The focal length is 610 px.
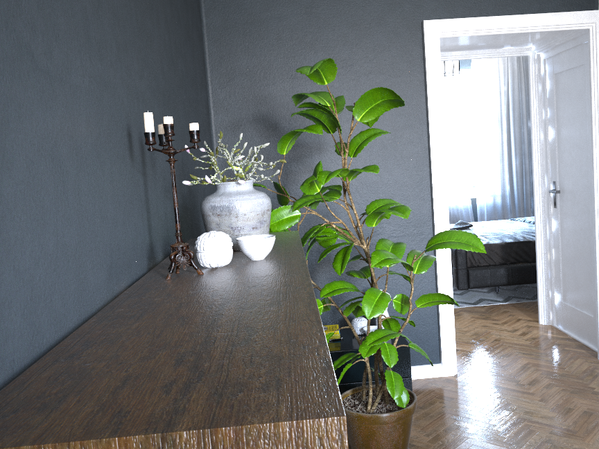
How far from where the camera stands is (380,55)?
12.5 ft

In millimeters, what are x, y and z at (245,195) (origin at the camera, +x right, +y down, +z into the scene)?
(-178, -98, 2049)

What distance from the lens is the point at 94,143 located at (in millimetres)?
1417

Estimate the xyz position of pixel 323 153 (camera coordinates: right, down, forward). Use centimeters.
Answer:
(15, -45, 387)

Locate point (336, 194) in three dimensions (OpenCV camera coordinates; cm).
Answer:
(18, -14, 293)

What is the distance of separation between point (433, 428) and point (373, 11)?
248 centimetres

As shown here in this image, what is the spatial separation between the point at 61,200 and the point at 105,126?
15.3 inches

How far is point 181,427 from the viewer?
0.67m

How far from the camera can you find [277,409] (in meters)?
0.70

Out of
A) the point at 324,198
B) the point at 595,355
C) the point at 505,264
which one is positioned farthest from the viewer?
the point at 505,264

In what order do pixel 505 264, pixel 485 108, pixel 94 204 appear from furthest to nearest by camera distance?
pixel 485 108
pixel 505 264
pixel 94 204

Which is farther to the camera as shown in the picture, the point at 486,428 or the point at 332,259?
the point at 332,259

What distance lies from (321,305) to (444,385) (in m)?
1.38

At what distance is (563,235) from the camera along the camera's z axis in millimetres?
4639

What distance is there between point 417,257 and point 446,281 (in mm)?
1063

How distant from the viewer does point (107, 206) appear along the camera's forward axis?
4.85ft

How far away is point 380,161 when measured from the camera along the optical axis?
3884mm

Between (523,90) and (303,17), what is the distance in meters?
5.53

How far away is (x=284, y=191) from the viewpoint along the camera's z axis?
288cm

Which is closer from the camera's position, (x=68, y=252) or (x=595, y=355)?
(x=68, y=252)

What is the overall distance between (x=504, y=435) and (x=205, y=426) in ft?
9.25

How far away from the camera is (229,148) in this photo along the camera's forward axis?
3.85 m
